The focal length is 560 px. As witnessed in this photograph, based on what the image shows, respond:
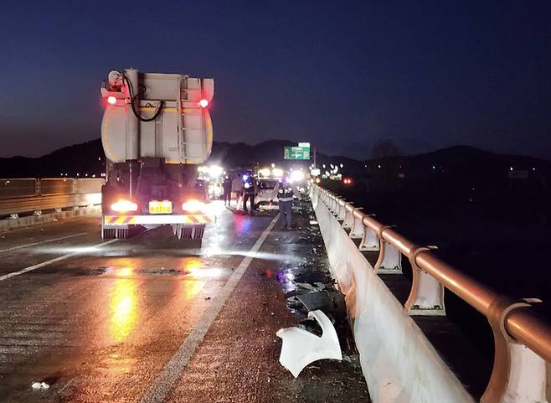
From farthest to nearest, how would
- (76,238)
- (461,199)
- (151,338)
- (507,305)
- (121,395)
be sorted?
(461,199)
(76,238)
(151,338)
(121,395)
(507,305)

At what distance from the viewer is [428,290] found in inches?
171

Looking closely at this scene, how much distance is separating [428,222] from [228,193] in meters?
11.5

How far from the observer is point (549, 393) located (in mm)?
2404

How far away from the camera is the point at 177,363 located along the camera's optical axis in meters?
5.54

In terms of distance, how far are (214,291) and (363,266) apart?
314 cm

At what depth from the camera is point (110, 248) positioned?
14.1 meters

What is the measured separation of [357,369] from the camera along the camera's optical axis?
531 cm

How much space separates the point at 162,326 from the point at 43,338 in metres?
1.35

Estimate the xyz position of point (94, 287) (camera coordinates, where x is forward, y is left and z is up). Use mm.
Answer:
(9172, 2960, -1408)

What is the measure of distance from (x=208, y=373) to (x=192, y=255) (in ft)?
26.3

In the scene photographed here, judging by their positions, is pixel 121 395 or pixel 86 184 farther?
pixel 86 184

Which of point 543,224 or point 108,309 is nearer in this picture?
point 108,309

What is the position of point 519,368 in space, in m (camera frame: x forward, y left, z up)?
(2.48, -1.08, -0.74)

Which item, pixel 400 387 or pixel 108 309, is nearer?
pixel 400 387

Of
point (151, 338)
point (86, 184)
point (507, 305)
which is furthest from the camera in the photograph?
point (86, 184)

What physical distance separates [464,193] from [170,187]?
5023 centimetres

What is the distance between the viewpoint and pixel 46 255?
12.8 m

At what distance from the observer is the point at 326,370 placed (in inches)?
209

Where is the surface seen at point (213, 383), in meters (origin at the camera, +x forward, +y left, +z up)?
(5.00, 0.55, -1.62)

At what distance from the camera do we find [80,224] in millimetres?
21219

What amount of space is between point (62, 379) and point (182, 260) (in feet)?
24.0

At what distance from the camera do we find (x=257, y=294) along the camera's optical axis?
876cm
